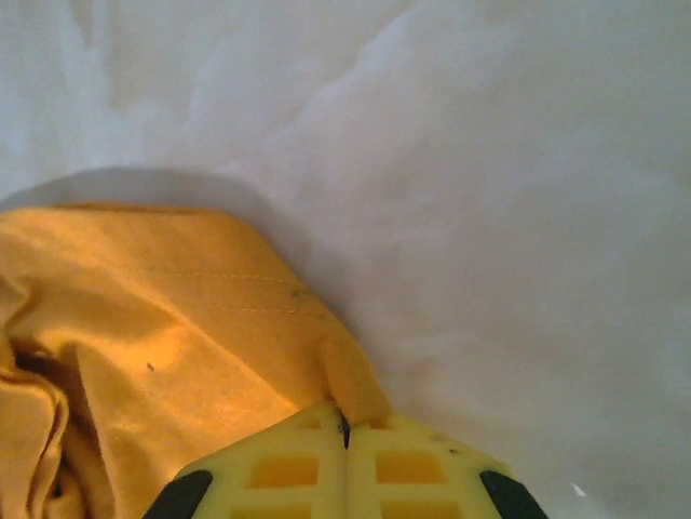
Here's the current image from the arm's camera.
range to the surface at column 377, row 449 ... 7.0cm
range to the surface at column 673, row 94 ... 6.1cm
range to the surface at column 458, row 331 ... 8.1cm
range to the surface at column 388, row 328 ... 8.7cm
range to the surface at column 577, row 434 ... 7.5cm
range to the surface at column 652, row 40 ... 6.1cm
